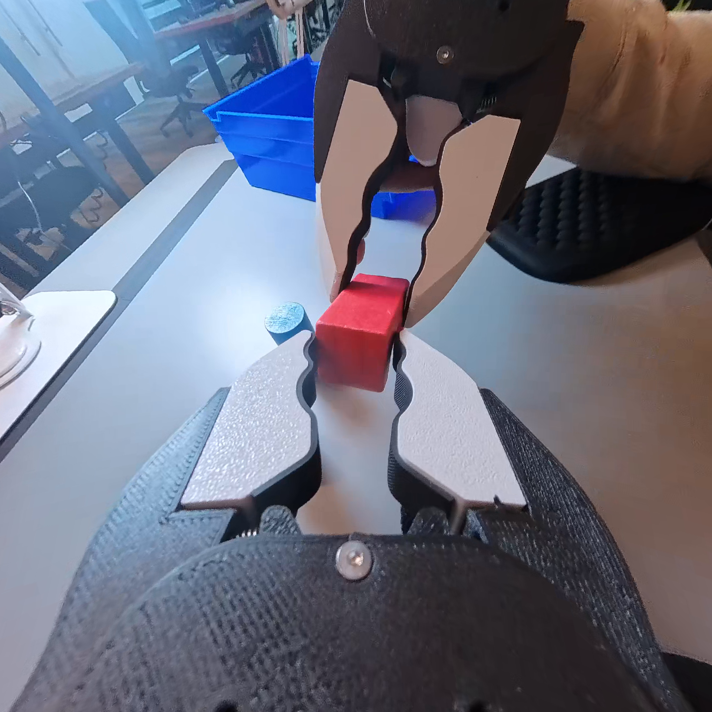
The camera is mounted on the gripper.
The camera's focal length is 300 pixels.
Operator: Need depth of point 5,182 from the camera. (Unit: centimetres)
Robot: 148.5
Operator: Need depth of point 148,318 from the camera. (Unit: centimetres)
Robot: 33.4
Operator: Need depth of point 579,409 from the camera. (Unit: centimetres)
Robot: 19.5
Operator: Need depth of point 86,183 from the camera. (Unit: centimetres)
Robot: 166.8
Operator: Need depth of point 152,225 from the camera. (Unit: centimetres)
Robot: 46.4
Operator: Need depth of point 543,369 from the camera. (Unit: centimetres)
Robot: 21.5
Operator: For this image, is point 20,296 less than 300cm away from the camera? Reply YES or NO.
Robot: YES
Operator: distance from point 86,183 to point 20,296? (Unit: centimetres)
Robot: 70.3
